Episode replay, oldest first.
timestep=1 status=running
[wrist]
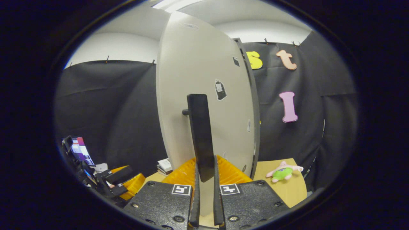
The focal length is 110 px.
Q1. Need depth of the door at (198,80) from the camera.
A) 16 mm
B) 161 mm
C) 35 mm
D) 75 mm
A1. B) 161 mm

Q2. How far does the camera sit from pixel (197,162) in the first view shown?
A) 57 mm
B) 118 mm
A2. B) 118 mm

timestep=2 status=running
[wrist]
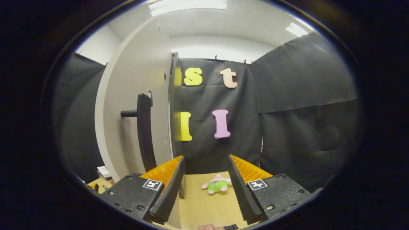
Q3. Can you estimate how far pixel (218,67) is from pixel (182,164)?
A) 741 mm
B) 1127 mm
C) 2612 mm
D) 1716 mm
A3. B) 1127 mm

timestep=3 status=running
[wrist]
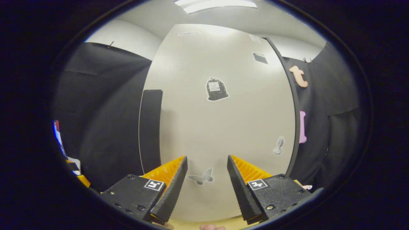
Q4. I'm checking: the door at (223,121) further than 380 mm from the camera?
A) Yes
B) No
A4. B) No

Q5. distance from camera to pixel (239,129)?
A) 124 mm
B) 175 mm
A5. B) 175 mm

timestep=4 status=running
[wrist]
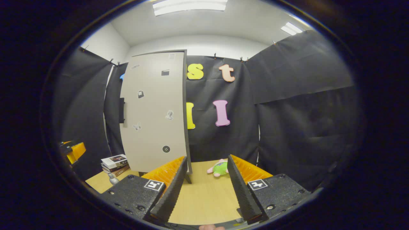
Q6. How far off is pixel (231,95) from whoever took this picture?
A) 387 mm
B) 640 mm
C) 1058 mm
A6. C) 1058 mm

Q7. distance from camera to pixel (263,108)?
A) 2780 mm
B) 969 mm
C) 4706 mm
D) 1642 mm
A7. B) 969 mm

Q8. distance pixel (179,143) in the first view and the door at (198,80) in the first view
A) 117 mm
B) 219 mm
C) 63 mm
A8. A) 117 mm

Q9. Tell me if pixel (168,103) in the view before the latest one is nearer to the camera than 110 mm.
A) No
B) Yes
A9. A) No

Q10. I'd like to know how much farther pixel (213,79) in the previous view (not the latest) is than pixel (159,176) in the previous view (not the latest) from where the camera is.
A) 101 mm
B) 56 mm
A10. A) 101 mm

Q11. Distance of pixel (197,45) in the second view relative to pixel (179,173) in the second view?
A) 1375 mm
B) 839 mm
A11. A) 1375 mm

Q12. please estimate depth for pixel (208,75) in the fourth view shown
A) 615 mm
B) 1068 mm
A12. B) 1068 mm

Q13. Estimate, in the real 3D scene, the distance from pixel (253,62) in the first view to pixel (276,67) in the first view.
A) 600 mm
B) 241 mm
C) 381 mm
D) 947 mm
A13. B) 241 mm

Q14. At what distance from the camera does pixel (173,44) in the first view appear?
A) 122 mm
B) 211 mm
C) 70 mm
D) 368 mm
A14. A) 122 mm

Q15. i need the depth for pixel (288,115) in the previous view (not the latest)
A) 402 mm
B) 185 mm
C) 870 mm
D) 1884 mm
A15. B) 185 mm

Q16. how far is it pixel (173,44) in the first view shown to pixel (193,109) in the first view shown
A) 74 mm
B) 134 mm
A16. B) 134 mm

